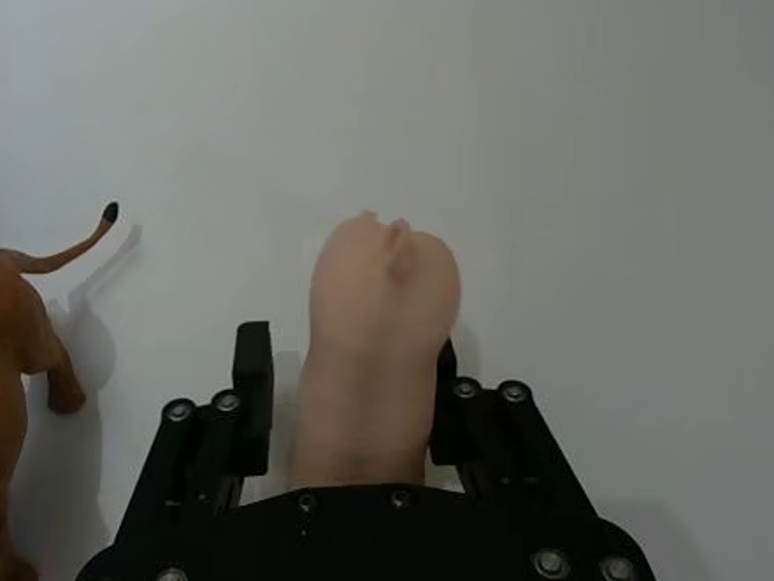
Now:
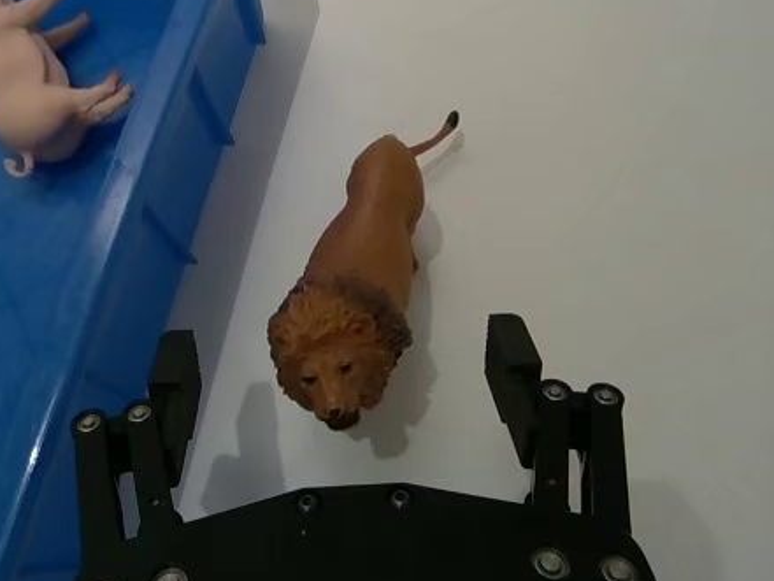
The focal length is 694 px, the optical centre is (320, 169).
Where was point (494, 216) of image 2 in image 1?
[175, 318]
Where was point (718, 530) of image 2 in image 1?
out of view
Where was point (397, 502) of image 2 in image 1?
on the gripper
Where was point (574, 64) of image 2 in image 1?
[264, 127]
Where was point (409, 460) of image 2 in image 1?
out of view
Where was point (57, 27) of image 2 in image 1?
out of view
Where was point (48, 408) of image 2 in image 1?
out of view
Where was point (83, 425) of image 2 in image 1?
on the gripper
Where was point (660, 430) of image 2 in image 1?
hidden
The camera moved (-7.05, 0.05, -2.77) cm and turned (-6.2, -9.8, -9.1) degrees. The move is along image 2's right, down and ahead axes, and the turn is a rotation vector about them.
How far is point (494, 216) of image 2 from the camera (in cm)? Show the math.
Match in image 1: (175, 318)
Lens distortion: small
Without the rotation = (175, 318) rotated by (6.2, 9.8, 9.1) degrees = (282, 224)
Parallax in x = 282 - 494 = -212 px
Pixels from centre = 282 - 320 = -38 px
Depth = (focal length * move right - pixels from centre * move ahead) / parallax = (694 * (-7.05) - (-38) * (-2.77)) / (-212) = (-4892.7 - 105.26) / (-212) = -4997.96 / (-212) = 23.6 cm
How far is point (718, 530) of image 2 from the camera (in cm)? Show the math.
Match in image 1: out of view, so can't triangulate
Depth ~ 18.7 cm
